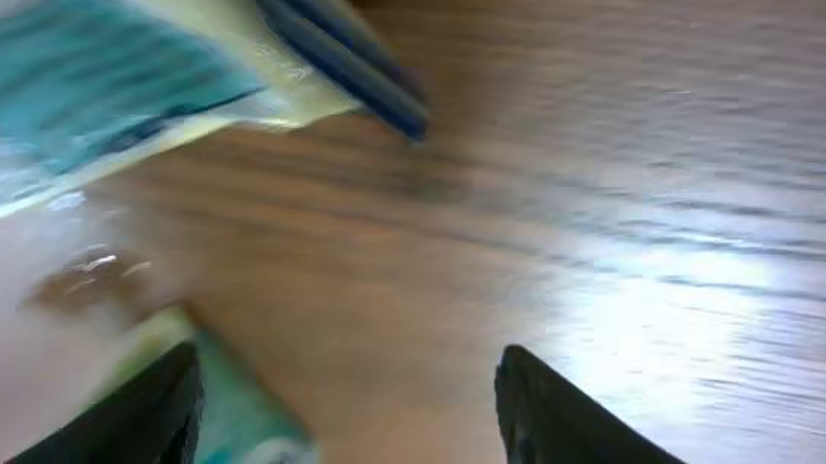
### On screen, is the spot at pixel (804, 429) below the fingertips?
yes

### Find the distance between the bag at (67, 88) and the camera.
3.6 inches

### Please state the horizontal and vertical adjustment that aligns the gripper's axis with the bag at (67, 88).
2.1 inches left, 2.0 inches up

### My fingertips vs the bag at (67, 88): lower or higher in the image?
lower

